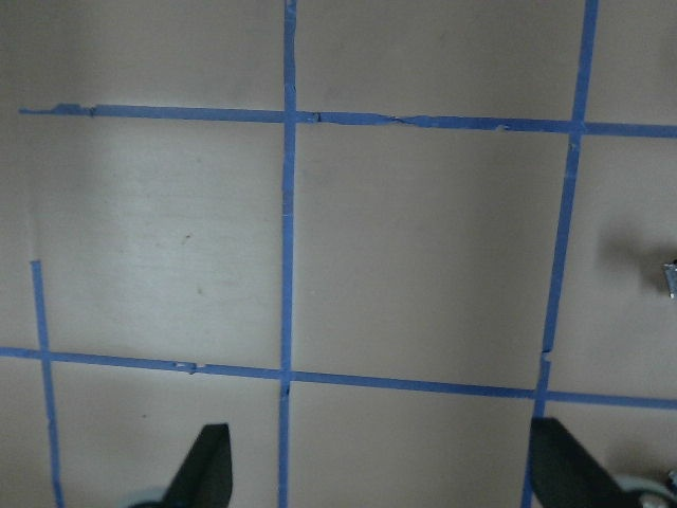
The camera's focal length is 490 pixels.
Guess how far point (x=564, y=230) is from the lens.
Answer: 42.2 cm
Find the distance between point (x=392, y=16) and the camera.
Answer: 39.9 cm
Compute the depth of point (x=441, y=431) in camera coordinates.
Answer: 47.2 cm
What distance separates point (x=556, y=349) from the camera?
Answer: 44.4 cm
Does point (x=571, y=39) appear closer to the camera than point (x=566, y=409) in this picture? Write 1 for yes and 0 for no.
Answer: 1
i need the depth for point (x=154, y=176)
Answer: 44.7 cm
